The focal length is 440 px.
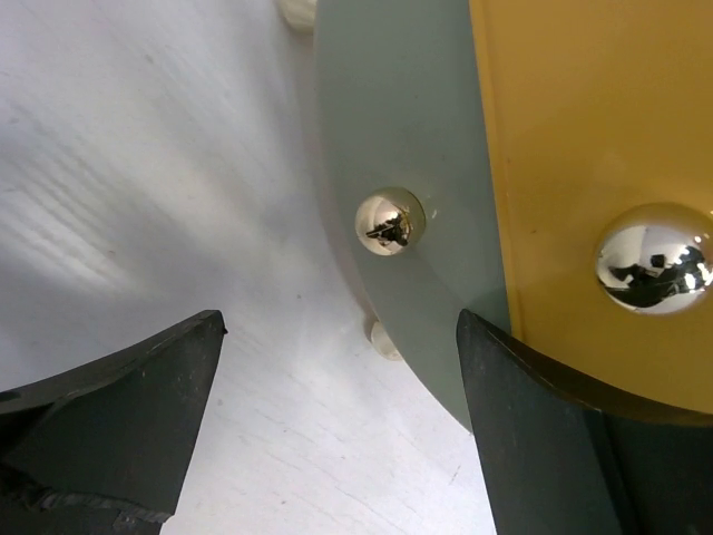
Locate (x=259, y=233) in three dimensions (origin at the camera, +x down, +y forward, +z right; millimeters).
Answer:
(-17, 179, -40)

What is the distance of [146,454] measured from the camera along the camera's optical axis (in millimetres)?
99

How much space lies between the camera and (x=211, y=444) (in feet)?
0.58

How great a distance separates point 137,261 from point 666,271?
14.9cm

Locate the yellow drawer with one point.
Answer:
[602, 134]

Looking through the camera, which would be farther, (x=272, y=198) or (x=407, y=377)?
(x=407, y=377)

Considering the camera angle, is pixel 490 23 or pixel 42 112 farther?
pixel 42 112

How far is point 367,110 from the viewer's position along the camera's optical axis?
0.14m

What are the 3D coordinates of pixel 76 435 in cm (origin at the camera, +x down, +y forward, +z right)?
(2.8, 7.4, -4.8)

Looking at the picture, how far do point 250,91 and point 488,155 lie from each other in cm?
10.2

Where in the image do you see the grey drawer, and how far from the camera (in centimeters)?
(401, 134), 12.9 centimeters

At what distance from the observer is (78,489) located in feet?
0.24

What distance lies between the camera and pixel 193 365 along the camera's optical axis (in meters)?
0.13

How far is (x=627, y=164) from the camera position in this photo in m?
0.08

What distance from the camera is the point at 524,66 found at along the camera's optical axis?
0.291ft

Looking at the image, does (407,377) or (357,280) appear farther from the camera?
(407,377)

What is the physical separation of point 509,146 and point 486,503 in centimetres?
33.7

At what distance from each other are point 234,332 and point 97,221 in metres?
0.07

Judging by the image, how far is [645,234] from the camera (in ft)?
0.26
